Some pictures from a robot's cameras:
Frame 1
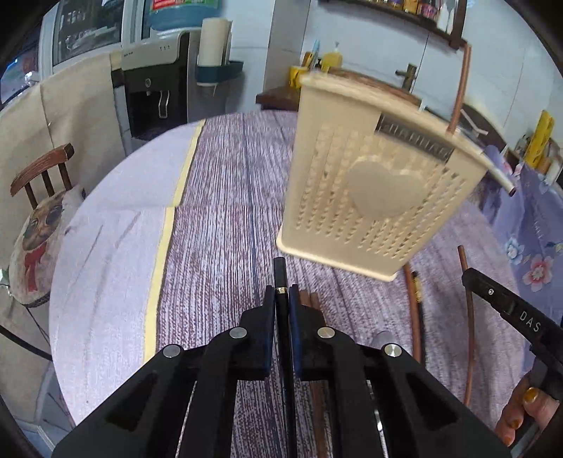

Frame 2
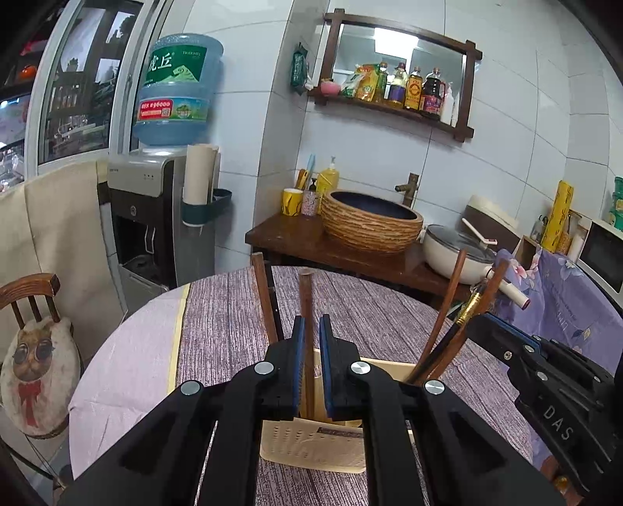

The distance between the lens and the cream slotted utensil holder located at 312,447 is 6.2 inches.
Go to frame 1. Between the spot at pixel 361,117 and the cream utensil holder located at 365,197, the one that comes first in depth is the spot at pixel 361,117.
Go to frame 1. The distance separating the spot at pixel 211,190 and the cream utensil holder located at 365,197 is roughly 7.4 inches.
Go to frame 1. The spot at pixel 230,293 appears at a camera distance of 6.8 inches.
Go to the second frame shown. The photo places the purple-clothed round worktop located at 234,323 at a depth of 15.5 inches.
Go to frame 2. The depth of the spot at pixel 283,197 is 38.9 inches.
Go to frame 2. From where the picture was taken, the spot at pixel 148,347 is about 11.7 inches away.
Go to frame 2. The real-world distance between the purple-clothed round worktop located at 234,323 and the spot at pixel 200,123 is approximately 24.7 inches.
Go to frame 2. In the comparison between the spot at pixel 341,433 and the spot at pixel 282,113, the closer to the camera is the spot at pixel 341,433.
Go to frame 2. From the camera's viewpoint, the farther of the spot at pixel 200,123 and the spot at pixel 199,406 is the spot at pixel 200,123.
